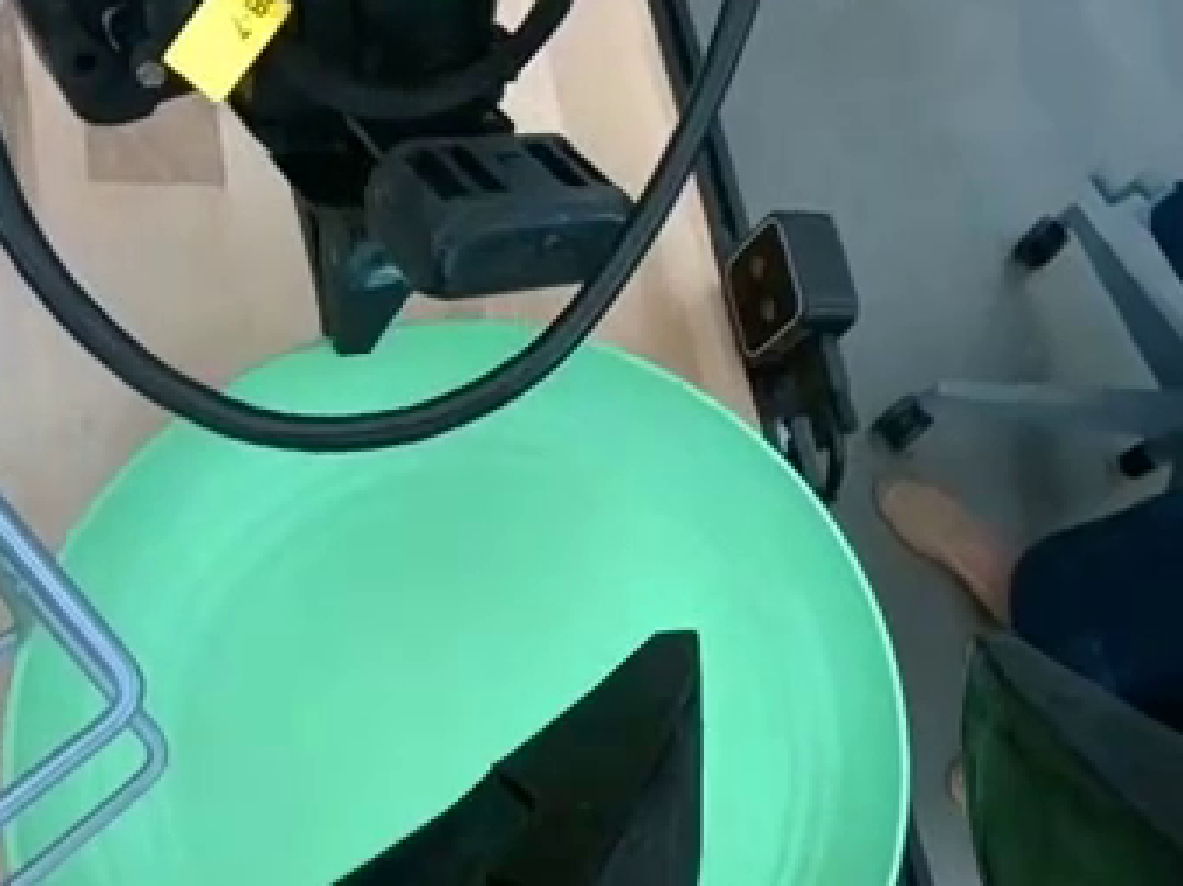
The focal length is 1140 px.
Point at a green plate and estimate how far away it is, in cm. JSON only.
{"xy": [376, 604], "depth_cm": 36.2}
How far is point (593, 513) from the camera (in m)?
0.398
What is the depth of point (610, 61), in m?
0.484
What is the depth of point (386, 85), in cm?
26.8
